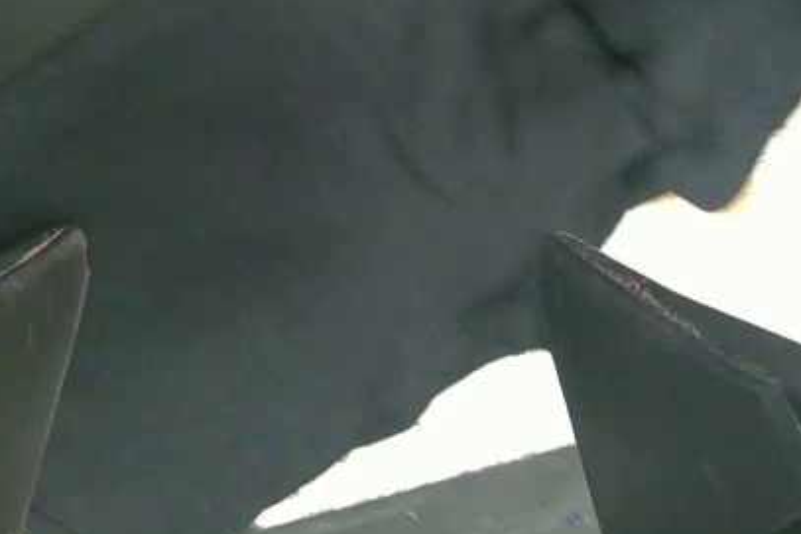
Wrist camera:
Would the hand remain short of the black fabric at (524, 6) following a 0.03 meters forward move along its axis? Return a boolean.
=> True
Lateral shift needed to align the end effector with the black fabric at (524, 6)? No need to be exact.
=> Estimate: 0.05 meters to the right.
